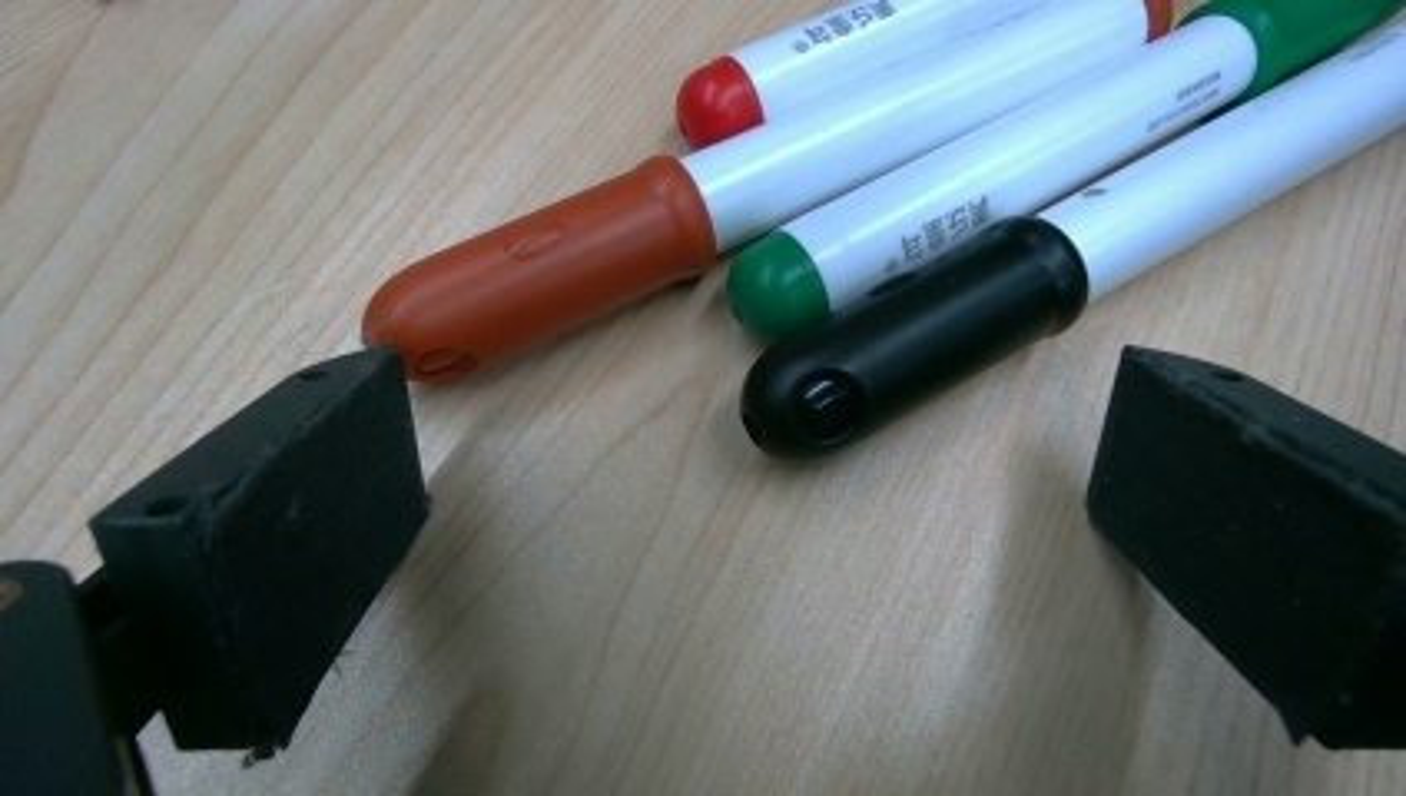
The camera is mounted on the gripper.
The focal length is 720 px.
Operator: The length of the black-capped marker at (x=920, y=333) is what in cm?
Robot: roughly 4.8 cm
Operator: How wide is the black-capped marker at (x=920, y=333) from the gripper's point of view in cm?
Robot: roughly 1.4 cm
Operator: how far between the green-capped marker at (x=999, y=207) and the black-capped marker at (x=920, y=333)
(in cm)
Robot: roughly 2.7 cm
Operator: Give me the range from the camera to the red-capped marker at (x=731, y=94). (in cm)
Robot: roughly 10.5 cm
